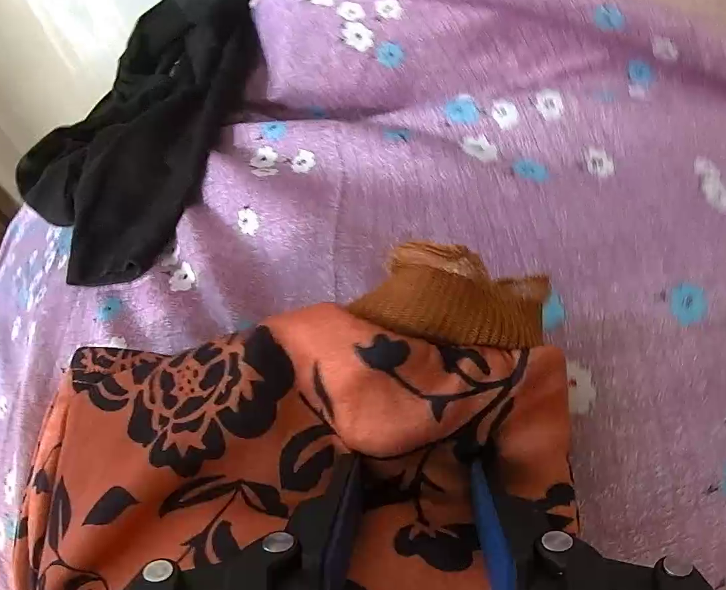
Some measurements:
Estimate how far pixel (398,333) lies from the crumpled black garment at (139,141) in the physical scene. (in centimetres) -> I'd say 30.3 centimeters.
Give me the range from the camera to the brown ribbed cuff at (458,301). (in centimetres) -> Depth: 10.9 centimeters.
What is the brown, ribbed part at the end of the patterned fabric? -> A ribbed cuff
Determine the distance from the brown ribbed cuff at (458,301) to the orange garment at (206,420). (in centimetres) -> ~8.3 centimeters
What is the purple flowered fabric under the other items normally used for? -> Covering a surface, such as a bed
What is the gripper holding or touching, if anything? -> The orange patterned fabric
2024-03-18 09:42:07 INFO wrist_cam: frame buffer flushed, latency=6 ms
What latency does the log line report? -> The log line reports a latency of 6 ms.
